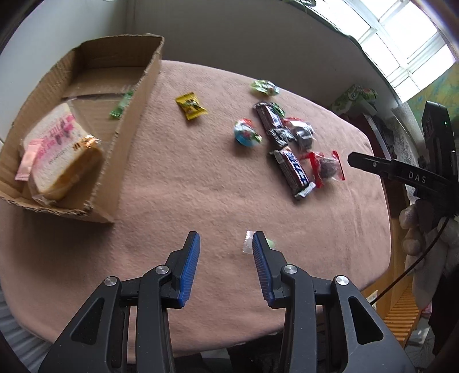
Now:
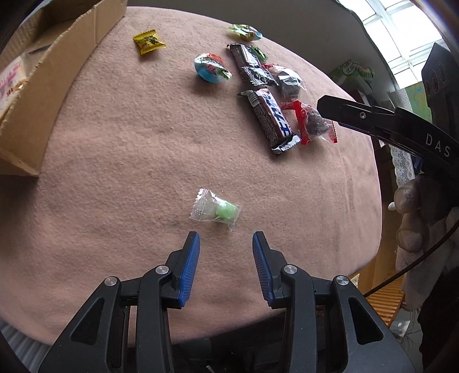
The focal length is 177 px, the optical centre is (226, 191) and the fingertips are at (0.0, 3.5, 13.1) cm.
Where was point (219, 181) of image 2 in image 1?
[259, 224]
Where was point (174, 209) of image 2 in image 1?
[231, 246]
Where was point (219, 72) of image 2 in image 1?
[252, 137]
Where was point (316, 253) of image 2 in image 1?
[331, 271]
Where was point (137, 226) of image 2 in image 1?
[205, 259]
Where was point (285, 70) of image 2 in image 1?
[301, 124]
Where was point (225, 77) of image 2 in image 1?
[257, 141]
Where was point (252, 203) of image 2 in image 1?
[282, 238]
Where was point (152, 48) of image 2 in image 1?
[196, 114]
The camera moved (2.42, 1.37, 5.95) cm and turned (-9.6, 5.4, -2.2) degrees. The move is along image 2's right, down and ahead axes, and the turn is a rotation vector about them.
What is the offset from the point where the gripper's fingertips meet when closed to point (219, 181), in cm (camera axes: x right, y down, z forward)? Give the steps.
Same point in image 1: (259, 224)
Lens distortion: small
Corrected for the turn = (259, 224) rotated by (9.6, -5.4, 2.2) degrees = (241, 195)
Parallax in x = 241 − 219 = 22 px
Pixels from centre = 241 − 226 = 15 px
Depth = (focal length × move right − pixels from centre × move ahead) / parallax = (177 × 2.42 − 15 × 5.95) / 22 = (428.34 − 89.25) / 22 = 339.09 / 22 = 15.4 cm
Right of the camera = (x − centre x) × depth / focal length = (219 − 226) × 15.4 / 177 = -0.6 cm
Down from the camera = (y − centre y) × depth / focal length = (181 − 191) × 15.4 / 177 = -0.9 cm
Offset = (right, down, depth) − fingertips = (-0.6, -0.9, 15.4) − (0.0, 3.5, 13.1) = (-0.6, -4.4, 2.3) cm
Is that point where the fingertips would close? no
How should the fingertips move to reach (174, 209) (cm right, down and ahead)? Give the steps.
Same point in image 1: (231, 246)
Lens distortion: small
Corrected for the turn = (231, 246) rotated by (9.6, -5.4, 2.2) degrees = (213, 215)
Parallax in x = 213 − 174 = 39 px
Pixels from centre = 213 − 226 = -13 px
Depth = (focal length × move right − pixels from centre × move ahead) / parallax = (177 × 2.42 − (-13) × 5.95) / 39 = (428.34 − (-77.35)) / 39 = 505.69 / 39 = 13.0 cm
Right of the camera = (x − centre x) × depth / focal length = (174 − 226) × 13.0 / 177 = -3.8 cm
Down from the camera = (y − centre y) × depth / focal length = (209 − 191) × 13.0 / 177 = 1.3 cm
Offset = (right, down, depth) − fingertips = (-3.8, 1.3, 13.0) − (0.0, 3.5, 13.1) = (-3.8, -2.2, -0.1) cm
Is that point where the fingertips would close? no
